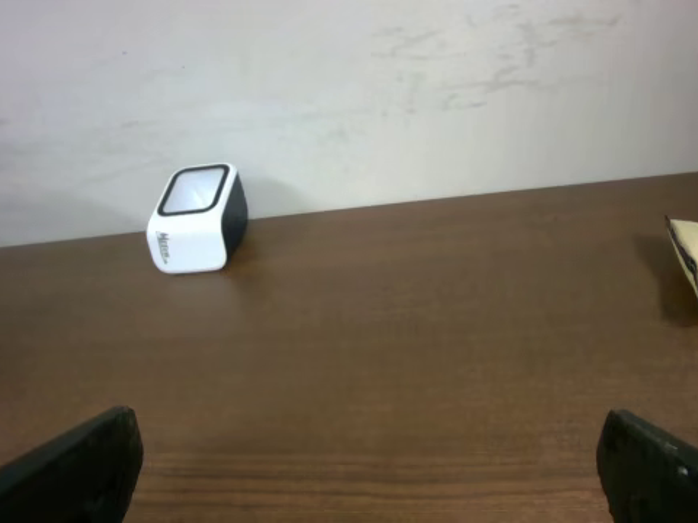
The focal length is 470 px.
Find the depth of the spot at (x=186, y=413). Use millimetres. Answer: It's roughly 351 millimetres from the lens.
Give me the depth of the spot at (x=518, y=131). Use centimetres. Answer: 55.9 centimetres, roughly.
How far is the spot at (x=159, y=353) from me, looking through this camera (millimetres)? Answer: The depth is 421 millimetres.
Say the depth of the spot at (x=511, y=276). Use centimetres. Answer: It's about 42.9 centimetres away.
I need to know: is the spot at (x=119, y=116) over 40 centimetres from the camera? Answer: Yes
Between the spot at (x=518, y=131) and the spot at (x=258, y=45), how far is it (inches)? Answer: Estimated: 12.7 inches.
